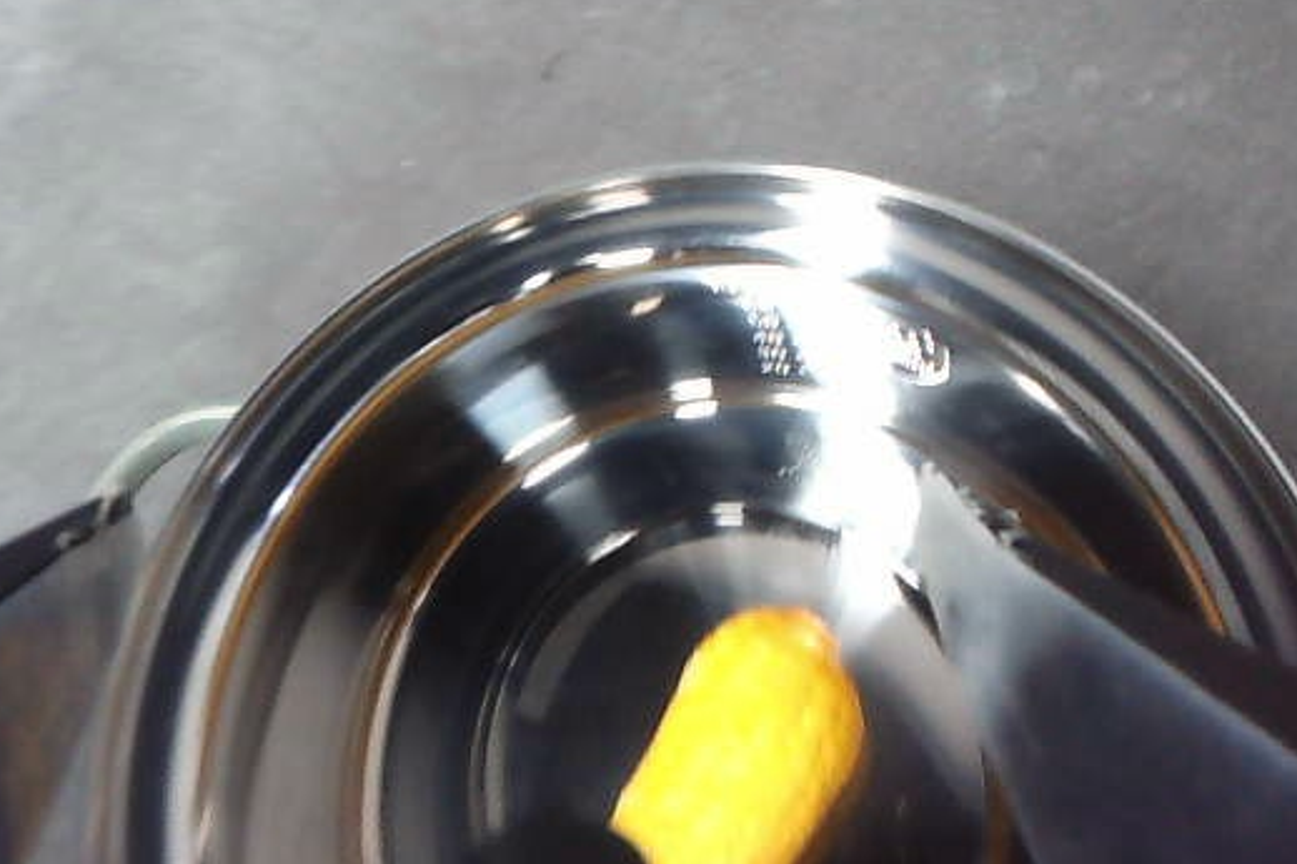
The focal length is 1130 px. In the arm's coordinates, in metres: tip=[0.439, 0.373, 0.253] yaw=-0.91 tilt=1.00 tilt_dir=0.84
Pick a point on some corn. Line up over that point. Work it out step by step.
Corn: at (742, 757)
Spot straight below the gripper: (703, 773)
Error right in the picture ≈ 0.008 m
Error up in the picture ≈ 0.002 m
Picture right, in the arm's axes = (cos(yaw), sin(yaw)) = (cos(-0.91), sin(-0.91)) = (0.614, -0.790)
Picture up, in the arm's axes = (-sin(yaw), cos(yaw)) = (0.790, 0.614)
Move = error right × picture right + error up × picture up = 0.008 × (0.614, -0.790) + 0.002 × (0.790, 0.614) = (0.006, -0.005) m
Goal = tip + move = (0.439, 0.373) + (0.006, -0.005) = (0.445, 0.368) m
Length of the move = √(0.006² + (-0.005)²) = 0.008 m
Already lined up (within 0.02 m)? 0.008 < 0.02, so yes
